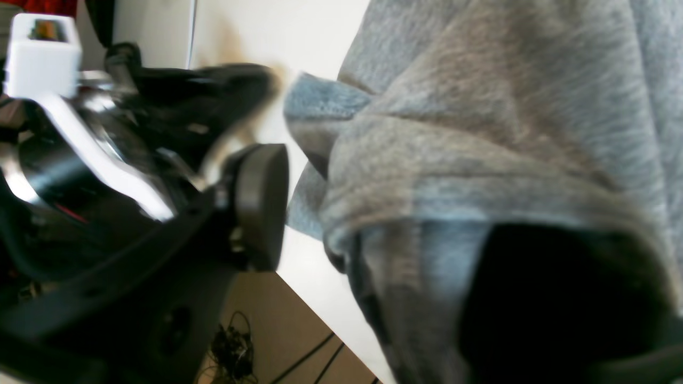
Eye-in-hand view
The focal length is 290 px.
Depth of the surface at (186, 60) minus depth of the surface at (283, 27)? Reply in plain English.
Compared with the surface at (283, 27), the surface at (186, 60) is farther from the lens by 0.113 meters.
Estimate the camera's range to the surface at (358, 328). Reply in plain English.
The camera is separated from the surface at (358, 328) by 0.223 meters.
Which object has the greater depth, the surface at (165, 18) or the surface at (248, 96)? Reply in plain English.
Measured from the camera, the farther of the surface at (165, 18) and the surface at (248, 96) is the surface at (165, 18).
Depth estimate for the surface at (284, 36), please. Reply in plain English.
From where the picture was taken, the surface at (284, 36) is about 0.238 meters away.
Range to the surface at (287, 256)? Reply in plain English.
The z-distance from the camera to the surface at (287, 256) is 0.270 meters.
